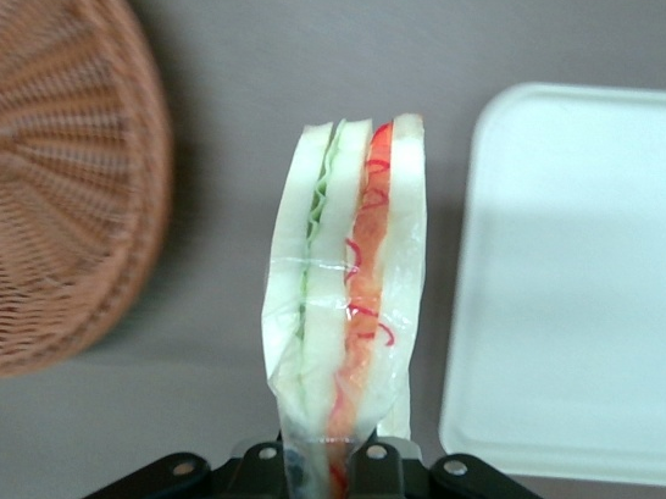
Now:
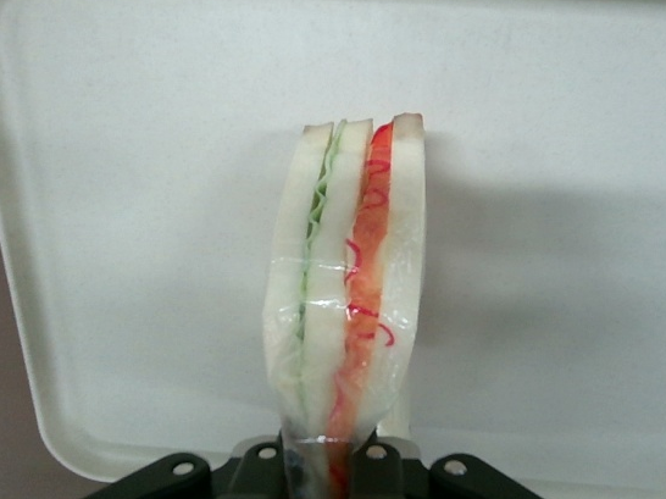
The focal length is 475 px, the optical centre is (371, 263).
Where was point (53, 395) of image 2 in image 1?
[445, 401]
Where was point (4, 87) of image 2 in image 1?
[479, 169]
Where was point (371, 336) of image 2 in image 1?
moved
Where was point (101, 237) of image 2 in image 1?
[520, 278]
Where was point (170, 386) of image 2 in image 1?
[542, 392]
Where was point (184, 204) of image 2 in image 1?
[594, 254]
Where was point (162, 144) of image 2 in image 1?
[589, 211]
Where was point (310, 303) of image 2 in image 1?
moved
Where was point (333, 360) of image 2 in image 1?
moved
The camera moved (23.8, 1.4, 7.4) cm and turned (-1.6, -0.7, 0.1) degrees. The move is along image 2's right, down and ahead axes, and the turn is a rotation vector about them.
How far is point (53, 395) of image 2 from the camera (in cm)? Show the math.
Same point in image 1: (445, 401)
Lens distortion: small
Without the rotation = (445, 401) rotated by (1.6, 0.7, -0.1) degrees = (451, 387)
Parallax in x = 451 - 53 = 398 px
Pixels from centre = 451 - 371 = 80 px
Depth = (focal length * move right - pixels from centre * move ahead) / parallax = (475 * 23.8 - 80 * 7.4) / 398 = (11305 - 592) / 398 = 10713 / 398 = 26.9 cm
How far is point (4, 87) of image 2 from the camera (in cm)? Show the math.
Same point in image 1: (479, 169)
Lens distortion: small
Without the rotation = (479, 169) rotated by (1.6, 0.7, -0.1) degrees = (486, 155)
Parallax in x = 486 - 4 = 482 px
Pixels from centre = 486 - 371 = 115 px
Depth = (focal length * move right - pixels from centre * move ahead) / parallax = (475 * 23.8 - 115 * 7.4) / 482 = (11305 - 851) / 482 = 10454 / 482 = 21.7 cm
